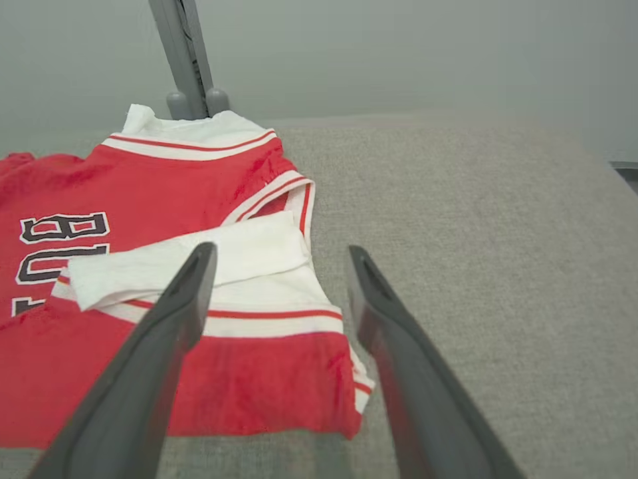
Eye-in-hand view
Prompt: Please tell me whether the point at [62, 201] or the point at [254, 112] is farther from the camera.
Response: The point at [254, 112]

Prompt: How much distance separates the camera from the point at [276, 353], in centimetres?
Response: Approximately 16.3 centimeters

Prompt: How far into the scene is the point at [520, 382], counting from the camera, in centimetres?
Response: Approximately 18.0 centimeters

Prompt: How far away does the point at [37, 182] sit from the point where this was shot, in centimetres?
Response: Approximately 22.5 centimeters

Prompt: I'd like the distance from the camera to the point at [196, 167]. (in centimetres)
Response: Approximately 25.5 centimeters

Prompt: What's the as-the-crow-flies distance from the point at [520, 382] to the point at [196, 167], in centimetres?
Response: Approximately 25.6 centimeters

